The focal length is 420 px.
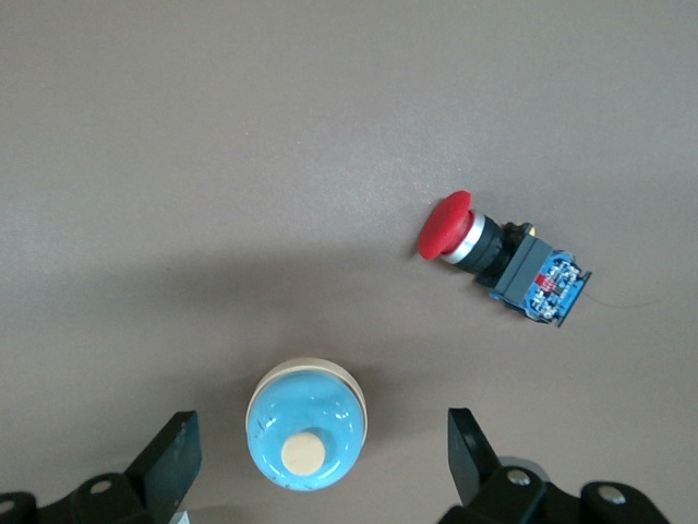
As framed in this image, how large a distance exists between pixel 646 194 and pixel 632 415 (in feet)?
0.406

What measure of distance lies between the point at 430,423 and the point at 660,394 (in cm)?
13.2

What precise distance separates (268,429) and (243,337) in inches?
2.01

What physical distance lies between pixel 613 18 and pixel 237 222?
0.223m

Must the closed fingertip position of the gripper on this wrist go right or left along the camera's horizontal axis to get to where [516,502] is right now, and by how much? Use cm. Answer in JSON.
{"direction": "right", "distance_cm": 4.8}

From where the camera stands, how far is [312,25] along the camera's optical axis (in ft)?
0.695

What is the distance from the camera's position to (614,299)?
0.757 feet

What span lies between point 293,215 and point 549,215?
13.6cm

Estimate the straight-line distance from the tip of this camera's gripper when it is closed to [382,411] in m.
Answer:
0.075

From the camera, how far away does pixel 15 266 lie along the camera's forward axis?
21.5 cm

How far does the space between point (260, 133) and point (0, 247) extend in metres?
0.145

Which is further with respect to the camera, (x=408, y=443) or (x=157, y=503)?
(x=408, y=443)

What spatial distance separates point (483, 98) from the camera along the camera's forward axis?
219 millimetres

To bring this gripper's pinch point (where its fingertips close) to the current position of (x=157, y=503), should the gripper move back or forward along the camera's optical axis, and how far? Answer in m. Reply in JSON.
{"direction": "back", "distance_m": 0.047}

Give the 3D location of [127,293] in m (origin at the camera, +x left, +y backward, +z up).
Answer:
(0.117, -0.219, -0.015)

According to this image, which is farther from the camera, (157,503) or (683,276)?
(683,276)

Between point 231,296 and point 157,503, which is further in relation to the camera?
point 231,296

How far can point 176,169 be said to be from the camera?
0.705ft

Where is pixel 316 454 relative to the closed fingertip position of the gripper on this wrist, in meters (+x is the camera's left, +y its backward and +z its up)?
(0.005, -0.026, -0.026)

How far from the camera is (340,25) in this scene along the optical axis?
0.696 ft

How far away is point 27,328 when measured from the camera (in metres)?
0.218

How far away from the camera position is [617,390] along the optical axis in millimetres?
235

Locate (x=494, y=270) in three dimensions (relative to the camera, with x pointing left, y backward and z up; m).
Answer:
(-0.069, -0.203, -0.003)

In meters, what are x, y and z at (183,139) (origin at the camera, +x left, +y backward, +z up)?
(0.085, -0.214, 0.063)

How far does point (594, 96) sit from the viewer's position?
221mm
